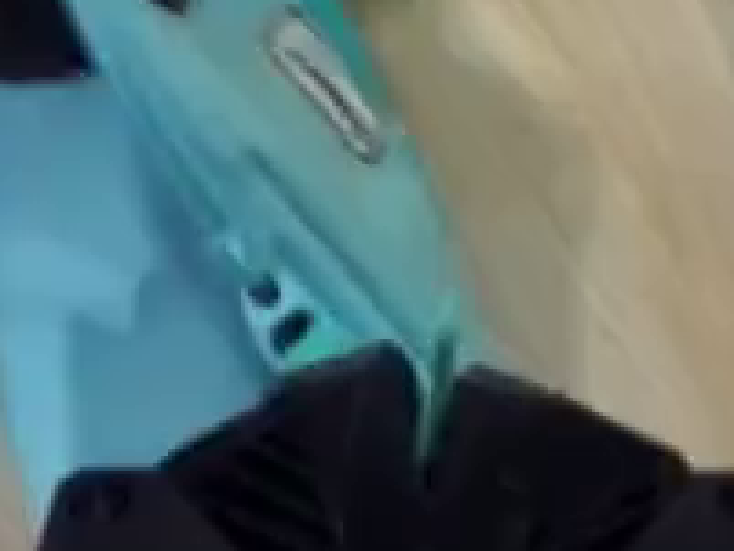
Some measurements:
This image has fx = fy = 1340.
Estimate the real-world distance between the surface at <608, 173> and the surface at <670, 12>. 0.039 meters
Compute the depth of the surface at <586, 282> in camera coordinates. 0.316 meters
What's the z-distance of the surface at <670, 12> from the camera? 0.302 meters
